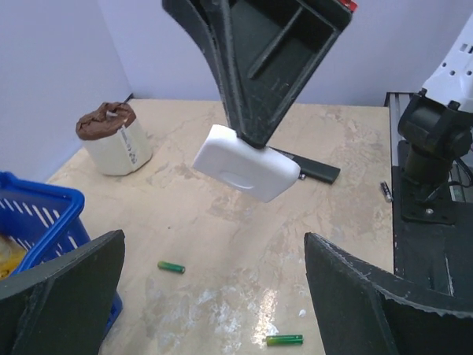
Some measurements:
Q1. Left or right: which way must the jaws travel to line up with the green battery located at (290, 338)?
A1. right

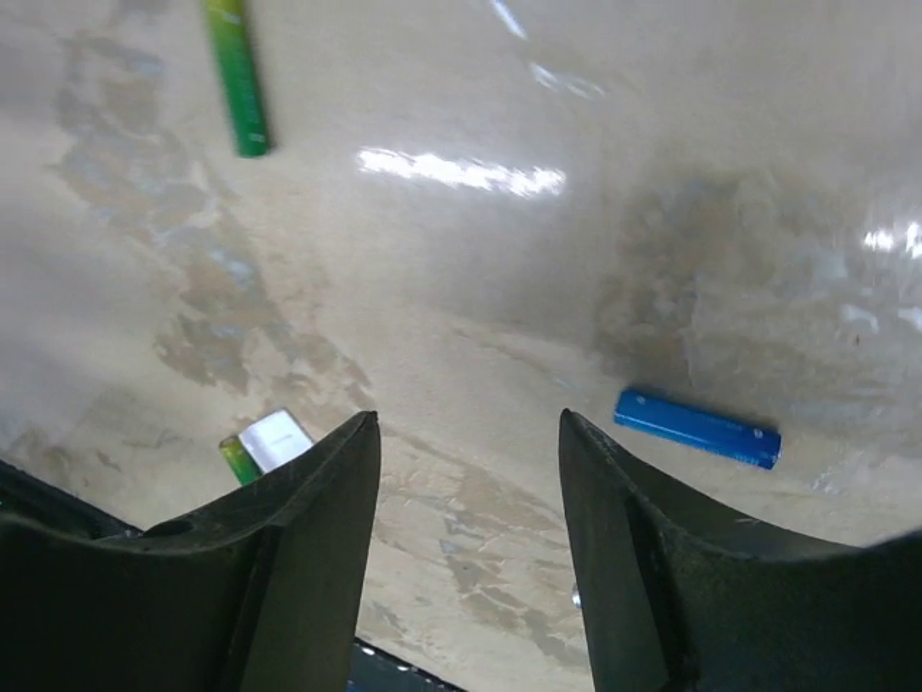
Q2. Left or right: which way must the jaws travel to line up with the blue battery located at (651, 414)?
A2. right

